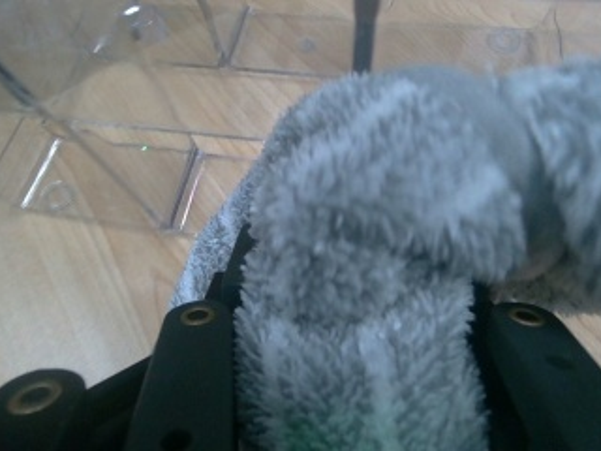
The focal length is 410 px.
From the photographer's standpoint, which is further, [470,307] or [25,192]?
[25,192]

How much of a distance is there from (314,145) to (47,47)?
9.66 inches

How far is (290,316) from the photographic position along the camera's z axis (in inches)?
2.74

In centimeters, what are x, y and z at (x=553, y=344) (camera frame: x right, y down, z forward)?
(4.0, 1.9, 6.4)

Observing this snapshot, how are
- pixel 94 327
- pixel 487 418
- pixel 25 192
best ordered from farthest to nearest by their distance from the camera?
pixel 25 192, pixel 94 327, pixel 487 418

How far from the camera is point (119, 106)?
216 millimetres

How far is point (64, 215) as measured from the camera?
0.626ft

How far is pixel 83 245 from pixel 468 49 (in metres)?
0.213

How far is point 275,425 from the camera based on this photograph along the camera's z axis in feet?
0.214

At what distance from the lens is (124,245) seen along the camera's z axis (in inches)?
7.14

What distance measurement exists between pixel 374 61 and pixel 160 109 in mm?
115

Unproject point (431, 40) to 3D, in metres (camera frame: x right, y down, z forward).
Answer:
(0.070, -0.099, 0.217)

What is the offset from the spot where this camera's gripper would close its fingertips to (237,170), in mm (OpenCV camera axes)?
(-38, -33, 81)

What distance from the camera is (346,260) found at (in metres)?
0.068

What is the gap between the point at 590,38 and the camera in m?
0.209

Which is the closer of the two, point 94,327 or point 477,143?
point 477,143

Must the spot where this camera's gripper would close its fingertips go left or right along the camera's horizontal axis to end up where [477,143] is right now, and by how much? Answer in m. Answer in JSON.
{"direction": "right", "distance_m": 0.021}

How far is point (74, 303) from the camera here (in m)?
0.172

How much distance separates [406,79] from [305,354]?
51 mm

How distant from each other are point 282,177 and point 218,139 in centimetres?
13.8

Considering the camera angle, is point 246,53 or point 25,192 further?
point 246,53

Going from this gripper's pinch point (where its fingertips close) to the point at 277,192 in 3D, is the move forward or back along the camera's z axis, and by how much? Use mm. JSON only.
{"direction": "back", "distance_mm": 40}

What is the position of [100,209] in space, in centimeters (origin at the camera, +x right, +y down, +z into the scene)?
(-9.4, -0.8, 19.0)

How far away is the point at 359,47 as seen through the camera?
0.219 meters

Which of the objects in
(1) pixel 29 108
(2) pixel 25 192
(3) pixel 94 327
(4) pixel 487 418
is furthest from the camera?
(1) pixel 29 108

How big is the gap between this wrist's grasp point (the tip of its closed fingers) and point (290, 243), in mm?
44
